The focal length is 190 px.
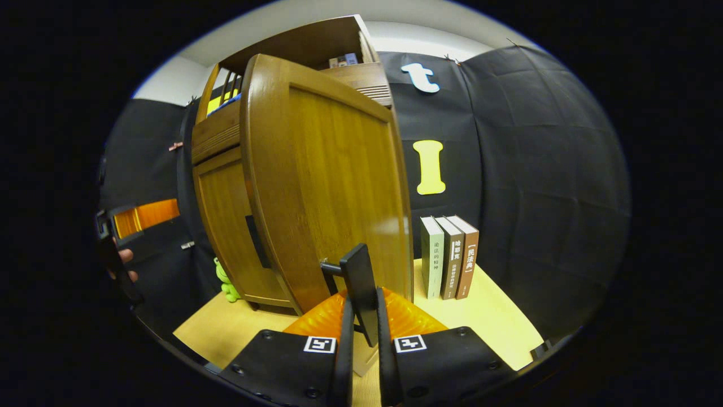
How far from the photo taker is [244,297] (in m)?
0.460

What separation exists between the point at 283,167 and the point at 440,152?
0.968 m

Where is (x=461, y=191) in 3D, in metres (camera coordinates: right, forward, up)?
(0.587, 0.956, 0.107)

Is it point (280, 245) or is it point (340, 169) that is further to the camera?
point (340, 169)

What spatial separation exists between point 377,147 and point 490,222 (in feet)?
3.453

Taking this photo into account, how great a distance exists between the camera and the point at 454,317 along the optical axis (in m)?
0.418

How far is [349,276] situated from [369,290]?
1.19 inches

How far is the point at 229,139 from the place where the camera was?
12.64 inches

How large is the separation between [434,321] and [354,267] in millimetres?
66

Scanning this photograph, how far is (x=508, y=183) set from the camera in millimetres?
756

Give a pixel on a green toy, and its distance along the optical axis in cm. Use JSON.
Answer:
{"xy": [227, 286], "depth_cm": 54.0}

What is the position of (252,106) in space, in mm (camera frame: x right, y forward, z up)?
(-73, 85, 76)

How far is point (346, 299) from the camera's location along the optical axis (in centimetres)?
11.2

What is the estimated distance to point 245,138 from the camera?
9.0 cm

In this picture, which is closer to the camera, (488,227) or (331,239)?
(331,239)

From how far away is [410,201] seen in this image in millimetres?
951

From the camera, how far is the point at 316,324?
0.266ft

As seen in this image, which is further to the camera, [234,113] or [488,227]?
[488,227]
